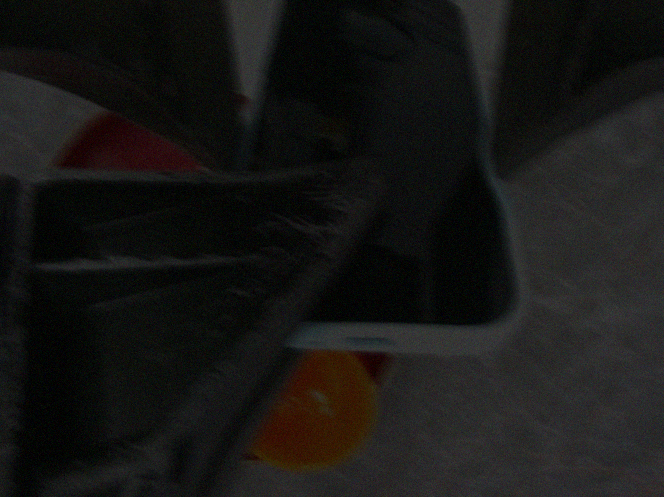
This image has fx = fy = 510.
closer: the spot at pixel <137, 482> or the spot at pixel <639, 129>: the spot at pixel <137, 482>
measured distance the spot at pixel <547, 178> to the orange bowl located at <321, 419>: 241 mm
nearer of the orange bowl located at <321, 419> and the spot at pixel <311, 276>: the spot at pixel <311, 276>
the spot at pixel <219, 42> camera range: 123 mm
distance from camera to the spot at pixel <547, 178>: 350 mm
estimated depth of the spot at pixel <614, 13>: 70 mm
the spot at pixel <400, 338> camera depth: 112 mm
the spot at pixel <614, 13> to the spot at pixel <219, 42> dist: 89 mm
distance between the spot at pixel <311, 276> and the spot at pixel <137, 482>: 50 mm
